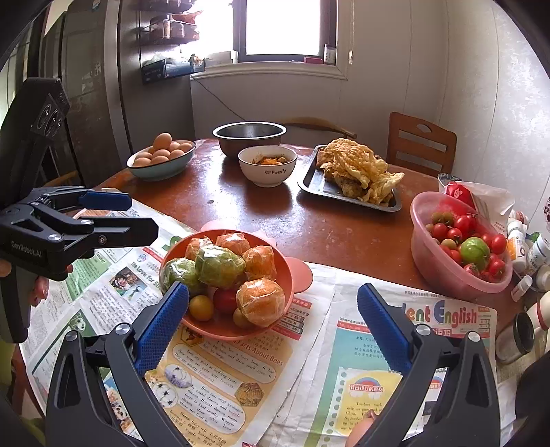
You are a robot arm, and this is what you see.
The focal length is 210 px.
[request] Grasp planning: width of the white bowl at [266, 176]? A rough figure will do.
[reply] Probably around 10 cm.
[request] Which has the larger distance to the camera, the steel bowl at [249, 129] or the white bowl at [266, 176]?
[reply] The steel bowl.
